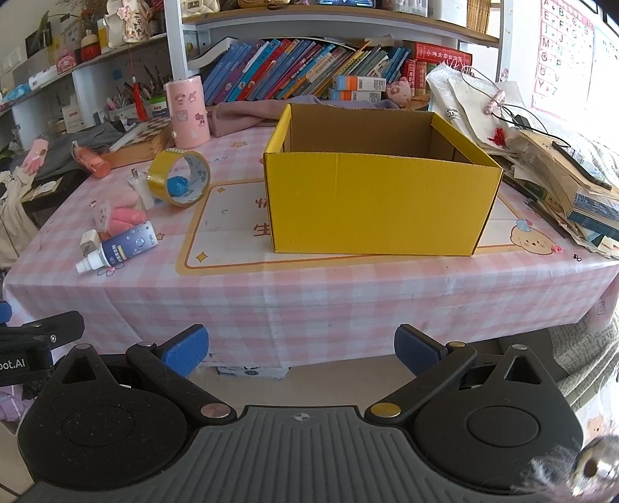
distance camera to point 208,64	67.5 cm
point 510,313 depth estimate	34.2 cm
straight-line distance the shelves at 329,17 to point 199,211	69.0 cm
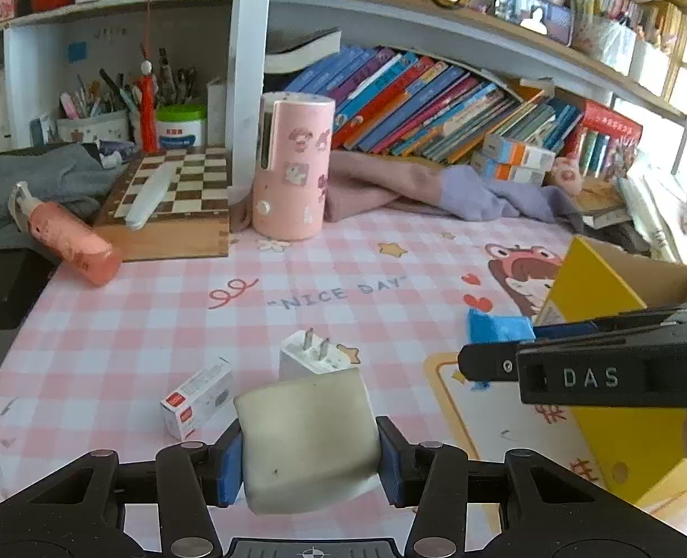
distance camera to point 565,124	73.0 cm
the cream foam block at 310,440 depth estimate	12.1 cm
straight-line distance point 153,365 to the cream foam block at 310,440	21.3 cm
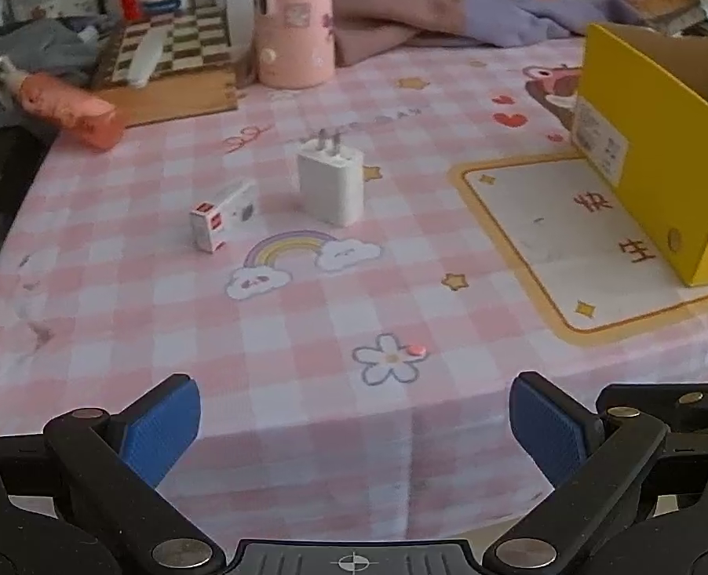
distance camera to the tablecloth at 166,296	35.7 cm
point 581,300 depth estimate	34.8 cm
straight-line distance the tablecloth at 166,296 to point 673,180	34.6 cm
